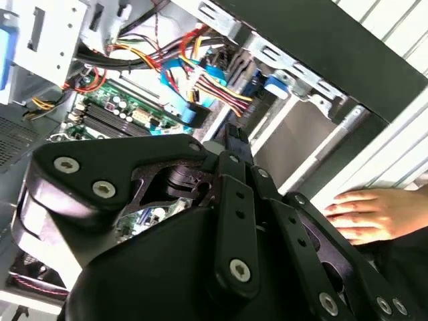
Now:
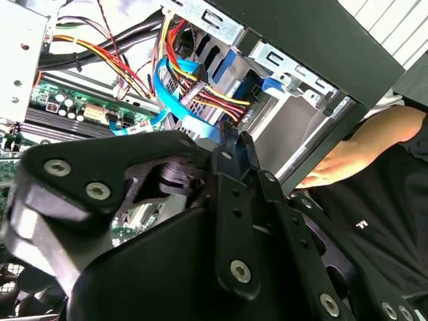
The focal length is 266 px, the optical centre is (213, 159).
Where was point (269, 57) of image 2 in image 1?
[264, 51]
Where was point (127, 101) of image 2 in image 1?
[171, 112]
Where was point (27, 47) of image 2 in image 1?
[71, 26]
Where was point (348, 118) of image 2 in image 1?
[362, 130]
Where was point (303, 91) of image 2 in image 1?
[311, 95]
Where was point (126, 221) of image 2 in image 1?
hidden
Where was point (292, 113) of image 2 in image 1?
[315, 130]
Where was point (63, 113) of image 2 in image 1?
[117, 112]
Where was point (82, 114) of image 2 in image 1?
[131, 116]
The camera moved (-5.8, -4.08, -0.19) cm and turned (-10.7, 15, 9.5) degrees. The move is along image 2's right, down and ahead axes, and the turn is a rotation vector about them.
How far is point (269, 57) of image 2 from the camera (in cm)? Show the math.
In image 1: (264, 51)
Lens distortion: small
Without the rotation = (264, 51) rotated by (10.7, -15, -9.5) degrees = (171, -13)
Parallax in x = 171 − 269 = -98 px
Pixels from centre = 171 − 213 = -42 px
Depth = (focal length × move right − pixels from centre × move ahead) ÷ parallax = (266 × (-5.8) − (-42) × (-0.19)) ÷ (-98) = (-1542.8 − 7.98) ÷ (-98) = -1550.78 ÷ (-98) = 15.8 cm
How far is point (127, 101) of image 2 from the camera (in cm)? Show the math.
In image 1: (171, 112)
Lens distortion: small
Without the rotation = (171, 112) rotated by (10.7, -15, -9.5) degrees = (77, 67)
Parallax in x = 77 − 127 = -50 px
Pixels from centre = 77 − 213 = -136 px
Depth = (focal length × move right − pixels from centre × move ahead) ÷ parallax = (266 × (-5.8) − (-136) × (-0.19)) ÷ (-50) = (-1542.8 − 25.84) ÷ (-50) = -1568.64 ÷ (-50) = 31.4 cm
